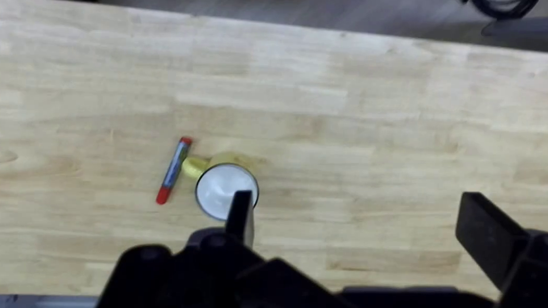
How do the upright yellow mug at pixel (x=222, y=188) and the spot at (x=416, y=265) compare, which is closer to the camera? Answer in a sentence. The upright yellow mug at pixel (x=222, y=188) is the nearer one.
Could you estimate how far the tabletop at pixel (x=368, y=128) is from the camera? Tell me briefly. Depth: 0.657 metres.
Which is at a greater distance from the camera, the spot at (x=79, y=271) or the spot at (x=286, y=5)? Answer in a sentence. The more distant is the spot at (x=286, y=5).
